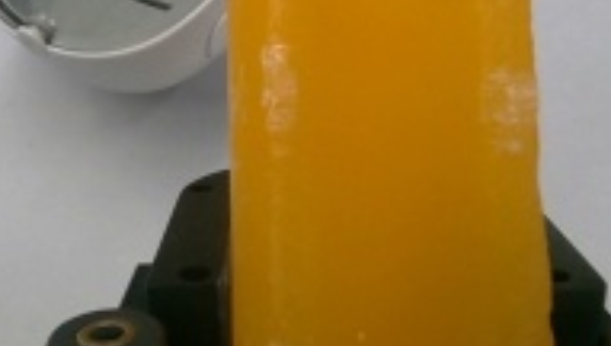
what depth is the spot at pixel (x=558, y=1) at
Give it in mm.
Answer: 260 mm.
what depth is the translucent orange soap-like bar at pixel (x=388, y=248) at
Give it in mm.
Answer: 74 mm.
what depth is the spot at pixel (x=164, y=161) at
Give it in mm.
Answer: 239 mm.
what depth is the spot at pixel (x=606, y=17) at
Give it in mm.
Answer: 258 mm.
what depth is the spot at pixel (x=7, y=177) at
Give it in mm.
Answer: 236 mm.
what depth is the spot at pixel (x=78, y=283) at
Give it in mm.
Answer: 223 mm.
